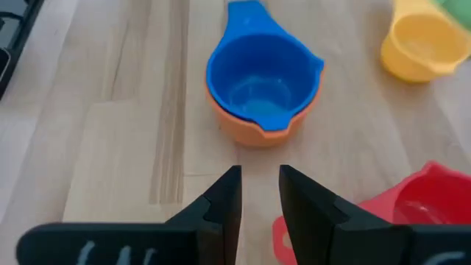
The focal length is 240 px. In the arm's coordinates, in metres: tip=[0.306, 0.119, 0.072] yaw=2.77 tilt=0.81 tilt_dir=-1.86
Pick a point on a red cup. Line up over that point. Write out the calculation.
Red cup: pixel (412, 199)
Where the gripper would land: (260, 204)
Offset right in the picture ~ 0.111 m
Offset up in the picture ~ 0.001 m
Picture right, in the arm's axes = (cos(yaw), sin(yaw)) = (cos(2.77), sin(2.77)) = (-0.932, 0.363)
Picture up, in the arm's axes = (-sin(yaw), cos(yaw)) = (-0.363, -0.932)
Move = offset right * picture right + offset up * picture up = 0.111 * (-0.932, 0.363) + 0.001 * (-0.363, -0.932) = (-0.104, 0.039) m
Target = tip + move = (0.306, 0.119) + (-0.104, 0.039) = (0.202, 0.158) m
Distance to move = sqrt((-0.104)**2 + 0.039**2) = 0.111 m
Already lined up (within 0.02 m)? 0.111 >= 0.02, so no
